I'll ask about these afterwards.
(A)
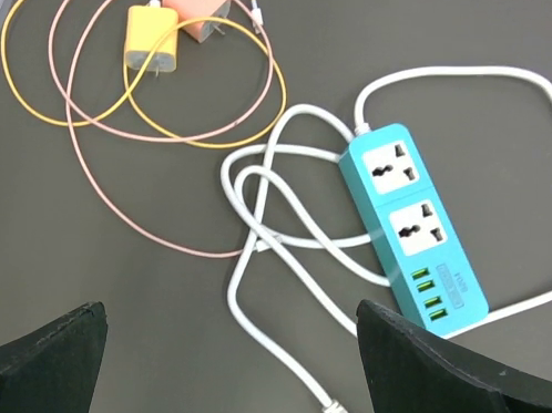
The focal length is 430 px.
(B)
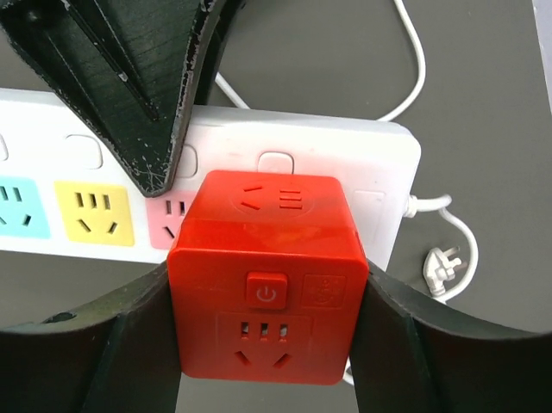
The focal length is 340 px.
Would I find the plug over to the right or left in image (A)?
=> left
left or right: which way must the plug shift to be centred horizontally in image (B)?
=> left
